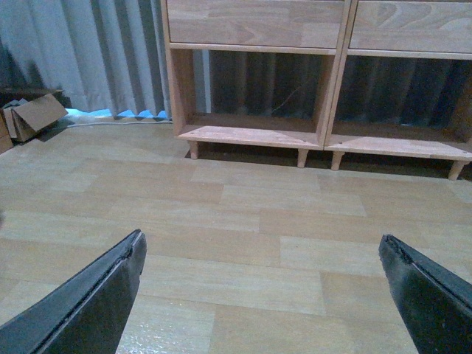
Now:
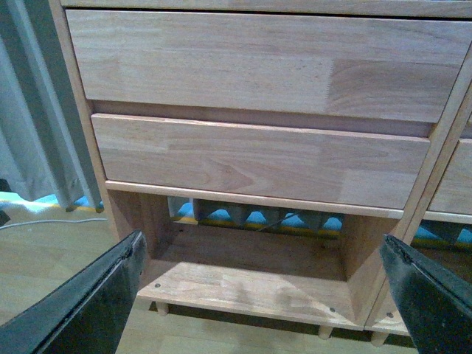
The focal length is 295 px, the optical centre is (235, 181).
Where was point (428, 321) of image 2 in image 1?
on the gripper
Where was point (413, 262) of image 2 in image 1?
on the gripper
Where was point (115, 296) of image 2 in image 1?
on the gripper
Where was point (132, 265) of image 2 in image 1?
on the gripper
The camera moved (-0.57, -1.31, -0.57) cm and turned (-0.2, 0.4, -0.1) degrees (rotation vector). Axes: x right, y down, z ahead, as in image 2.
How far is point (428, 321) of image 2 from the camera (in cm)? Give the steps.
Match in image 1: it moves with the camera, so can't triangulate
Depth ≈ 7.9 cm
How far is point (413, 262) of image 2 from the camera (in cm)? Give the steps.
Match in image 1: it moves with the camera, so can't triangulate
Depth ≈ 8.4 cm
